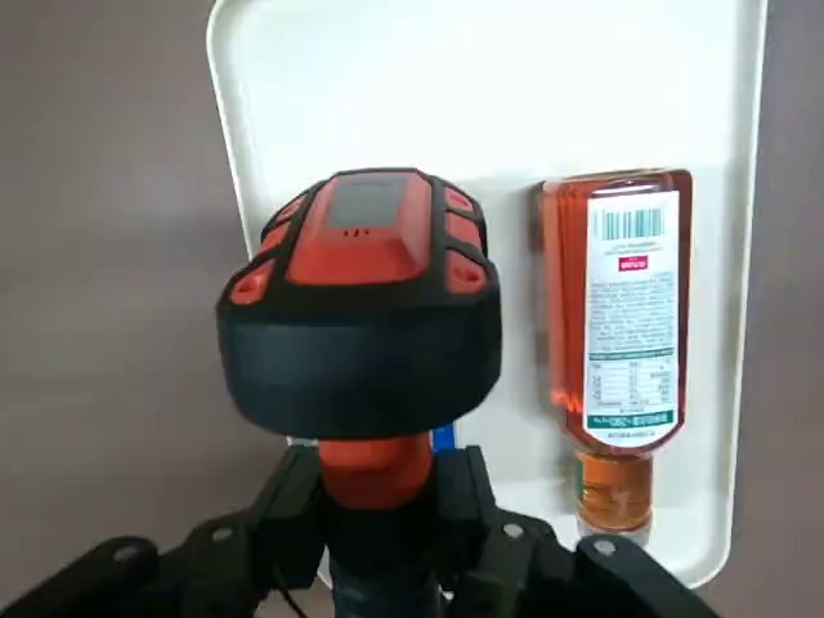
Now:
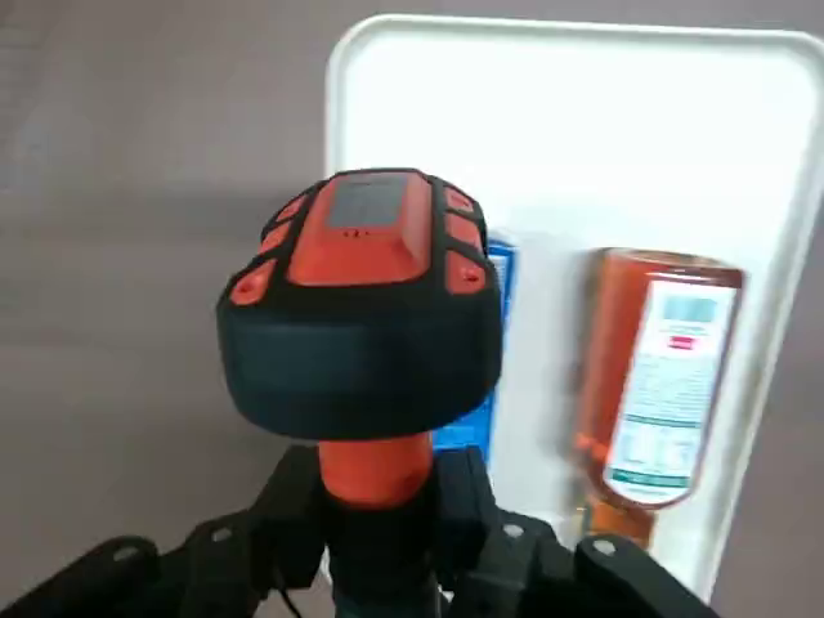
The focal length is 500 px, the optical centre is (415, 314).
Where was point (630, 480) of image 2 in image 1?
[610, 426]
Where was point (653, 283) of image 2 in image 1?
[589, 204]
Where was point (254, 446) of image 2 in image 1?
[220, 464]
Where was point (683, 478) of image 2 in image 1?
[667, 412]
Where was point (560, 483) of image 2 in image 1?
[541, 443]
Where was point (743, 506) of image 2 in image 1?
[745, 431]
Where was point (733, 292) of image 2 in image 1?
[677, 195]
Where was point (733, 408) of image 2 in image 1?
[714, 329]
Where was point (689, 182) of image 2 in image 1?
[617, 89]
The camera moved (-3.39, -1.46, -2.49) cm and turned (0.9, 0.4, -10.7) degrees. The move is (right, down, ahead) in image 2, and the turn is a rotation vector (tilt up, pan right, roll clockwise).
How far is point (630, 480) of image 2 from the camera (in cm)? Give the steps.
Match in image 1: (610, 426)
Lens distortion: small
Corrected for the turn = (610, 426) rotated by (-0.9, -0.4, 10.7) degrees = (582, 468)
Disparity in x = 582 - 630 = -48 px
Pixels from centre = 582 - 415 = 167 px
Depth = (focal length * move right - pixels from centre * move ahead) / disparity = (500 * (-3.39) - 167 * (-2.49)) / (-48) = (-1695 - (-415.83)) / (-48) = -1279.17 / (-48) = 26.6 cm
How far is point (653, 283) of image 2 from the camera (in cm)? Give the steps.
Match in image 1: (589, 204)
Lens distortion: small
Corrected for the turn = (589, 204) rotated by (-0.9, -0.4, 10.7) degrees = (601, 246)
Disparity in x = 601 - 653 = -52 px
Pixels from centre = 601 - 415 = 186 px
Depth = (focal length * move right - pixels from centre * move ahead) / disparity = (500 * (-3.39) - 186 * (-2.49)) / (-52) = (-1695 - (-463.14)) / (-52) = -1231.86 / (-52) = 23.7 cm
